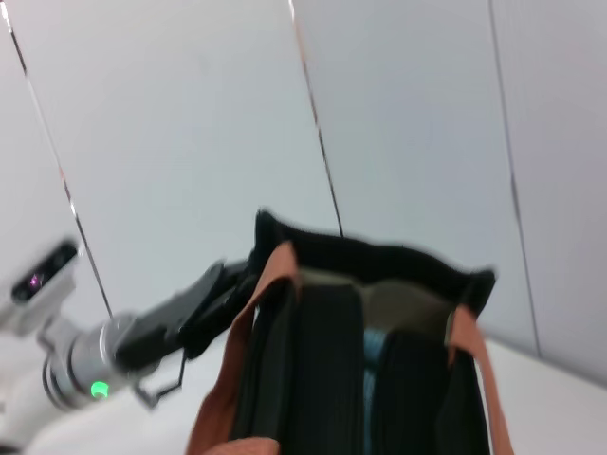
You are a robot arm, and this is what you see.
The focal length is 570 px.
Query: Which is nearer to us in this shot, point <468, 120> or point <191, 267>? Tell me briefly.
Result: Closer: point <468, 120>
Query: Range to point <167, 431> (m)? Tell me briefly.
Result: Its depth is about 0.728 m.
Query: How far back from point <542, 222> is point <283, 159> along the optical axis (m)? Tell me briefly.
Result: The gap is 0.339 m.
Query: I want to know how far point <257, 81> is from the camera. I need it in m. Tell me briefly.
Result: About 0.909 m.
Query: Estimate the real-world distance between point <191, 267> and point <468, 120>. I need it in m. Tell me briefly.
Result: It comes to 0.474 m.
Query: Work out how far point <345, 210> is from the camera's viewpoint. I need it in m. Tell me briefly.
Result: 0.985 m or so.
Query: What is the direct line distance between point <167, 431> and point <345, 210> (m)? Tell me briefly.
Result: Somewhere around 0.454 m.
